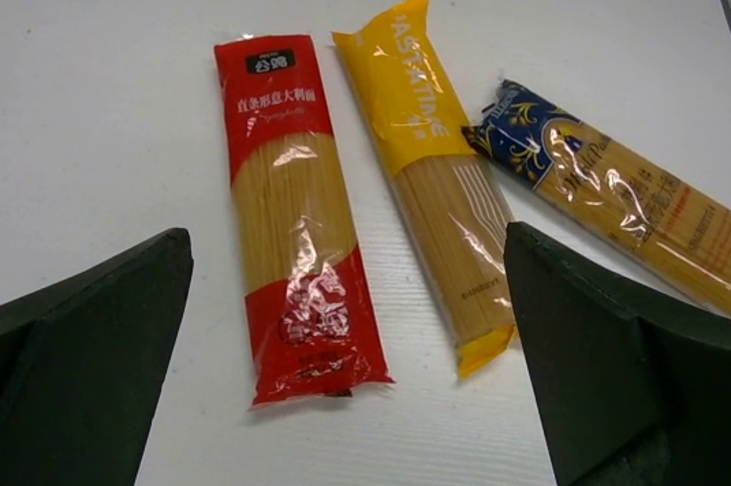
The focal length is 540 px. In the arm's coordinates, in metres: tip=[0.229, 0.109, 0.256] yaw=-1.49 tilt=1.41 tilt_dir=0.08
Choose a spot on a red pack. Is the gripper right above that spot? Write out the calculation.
Red pack: pixel (313, 332)
Going straight down, the gripper lands at: (359, 375)
Gap right in the image ≈ -0.029 m
Gap up in the image ≈ 0.024 m
Image right, in the arm's axes = (cos(yaw), sin(yaw)) = (cos(-1.49), sin(-1.49)) = (0.081, -0.997)
Image up, in the arm's axes = (-sin(yaw), cos(yaw)) = (0.997, 0.081)
Move = gap right × image right + gap up × image up = -0.029 × (0.081, -0.997) + 0.024 × (0.997, 0.081) = (0.022, 0.031) m
Goal = tip + move = (0.229, 0.109) + (0.022, 0.031) = (0.251, 0.140) m
Length of the move = √(0.022² + 0.031²) = 0.038 m
Lined up (within 0.02 m)? 0.038 ≥ 0.02, so no
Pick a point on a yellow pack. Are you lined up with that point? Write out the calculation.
Yellow pack: pixel (455, 216)
Going straight down, the gripper lands at: (359, 375)
Gap right in the image ≈ 0.066 m
Gap up in the image ≈ 0.102 m
Image right, in the arm's axes = (cos(yaw), sin(yaw)) = (cos(-1.49), sin(-1.49)) = (0.081, -0.997)
Image up, in the arm's axes = (-sin(yaw), cos(yaw)) = (0.997, 0.081)
Move = gap right × image right + gap up × image up = 0.066 × (0.081, -0.997) + 0.102 × (0.997, 0.081) = (0.107, -0.058) m
Goal = tip + move = (0.229, 0.109) + (0.107, -0.058) = (0.336, 0.051) m
Length of the move = √(0.107² + (-0.058)²) = 0.122 m
Lined up (within 0.02 m)? 0.122 ≥ 0.02, so no
